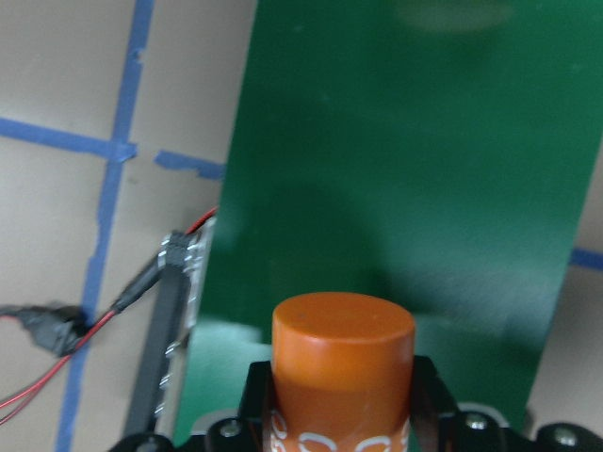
Where along the depth axis is pixel x=226, y=35, counting from the camera? Measure in cm. A rough figure will do.
24 cm

Which of pixel x=563, y=129 or pixel x=207, y=166 is the shorter distance from the camera?
pixel x=563, y=129

Say the depth of pixel x=508, y=278. Measure in cm. A rough figure will do.
18 cm

Could you estimate how far pixel x=259, y=405 is from the camera? Measure in cm. A rough figure will do.
12 cm

how far pixel x=226, y=35 from pixel x=207, y=166
Measure in cm. A rough figure will do.
7 cm

Please give distance of pixel x=259, y=405 from pixel x=508, y=278. Measure in cm. A rough figure will do.
12 cm

How far do you reckon pixel x=563, y=129 is from pixel x=461, y=250? Measure in cm. A rough figure will do.
6 cm

